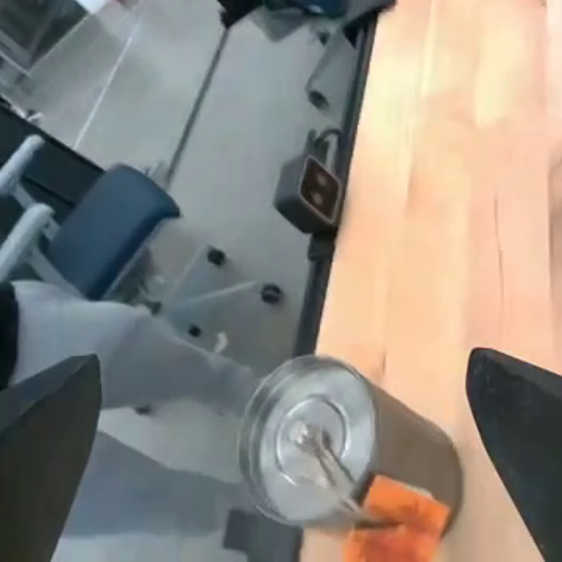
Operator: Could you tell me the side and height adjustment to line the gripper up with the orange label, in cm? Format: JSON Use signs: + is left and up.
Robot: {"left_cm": -6.7, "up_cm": -11.1}
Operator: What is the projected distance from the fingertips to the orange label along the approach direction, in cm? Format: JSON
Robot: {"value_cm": 6.8}
